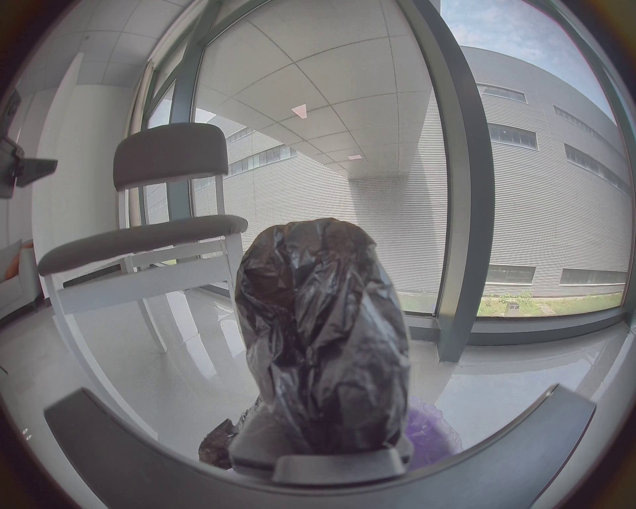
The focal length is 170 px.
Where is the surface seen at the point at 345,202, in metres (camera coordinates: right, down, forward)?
(0.103, -0.189, 0.608)

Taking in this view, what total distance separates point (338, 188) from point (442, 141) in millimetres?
392

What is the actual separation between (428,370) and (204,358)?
72.1 cm

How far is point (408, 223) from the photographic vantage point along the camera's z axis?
1.730ft

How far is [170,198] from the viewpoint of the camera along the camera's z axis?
869mm

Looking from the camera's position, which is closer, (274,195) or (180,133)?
(180,133)

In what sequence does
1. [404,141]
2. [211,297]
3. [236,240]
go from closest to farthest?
1. [236,240]
2. [404,141]
3. [211,297]

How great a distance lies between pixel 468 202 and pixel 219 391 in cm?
80.0

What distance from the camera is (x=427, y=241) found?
0.507 meters

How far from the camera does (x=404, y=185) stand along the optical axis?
510mm

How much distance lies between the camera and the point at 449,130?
0.348 m

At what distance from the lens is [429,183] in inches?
18.44

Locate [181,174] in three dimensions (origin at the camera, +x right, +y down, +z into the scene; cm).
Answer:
(-42.2, -24.9, 41.5)

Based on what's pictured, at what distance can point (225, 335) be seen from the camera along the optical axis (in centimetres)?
60.2

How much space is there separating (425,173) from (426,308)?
1.539 feet

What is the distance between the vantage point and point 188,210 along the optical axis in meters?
0.979

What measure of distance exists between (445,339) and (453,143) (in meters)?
0.557

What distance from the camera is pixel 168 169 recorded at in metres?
0.389

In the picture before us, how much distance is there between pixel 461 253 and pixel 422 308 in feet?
0.937

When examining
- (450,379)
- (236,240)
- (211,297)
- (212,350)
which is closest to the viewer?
(236,240)

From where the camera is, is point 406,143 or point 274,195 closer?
point 406,143

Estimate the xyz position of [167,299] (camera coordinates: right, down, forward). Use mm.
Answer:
(-996, 293, 894)

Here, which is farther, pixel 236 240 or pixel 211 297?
pixel 211 297
